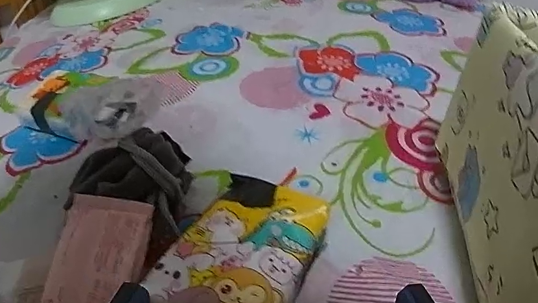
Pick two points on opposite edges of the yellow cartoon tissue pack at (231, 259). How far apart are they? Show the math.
Real span ≈ 5.1 cm
Edge pixels: (179, 234), (298, 293)
Span in pixels = √((298 − 179)² + (293 − 234)²) = 133 px
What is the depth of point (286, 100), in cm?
27.3
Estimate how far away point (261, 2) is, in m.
0.452
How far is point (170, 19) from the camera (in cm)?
42.3
